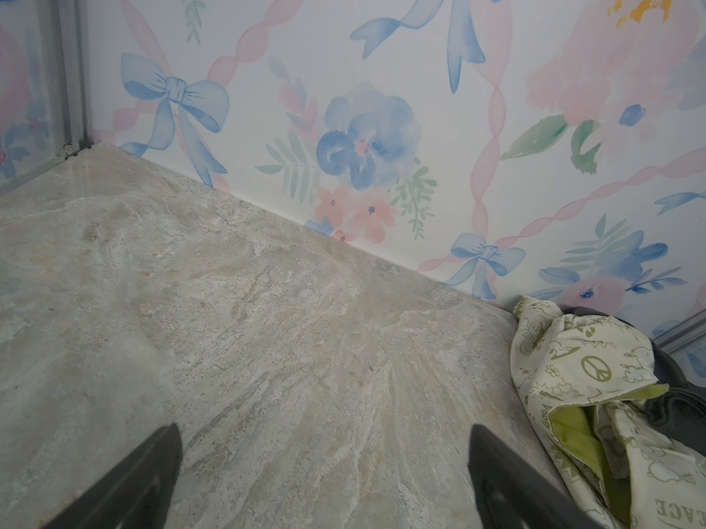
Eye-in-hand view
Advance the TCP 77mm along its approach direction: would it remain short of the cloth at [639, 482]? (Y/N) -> Y.
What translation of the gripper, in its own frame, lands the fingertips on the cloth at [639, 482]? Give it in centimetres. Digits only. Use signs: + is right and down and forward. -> (+30.7, +20.9, +10.5)
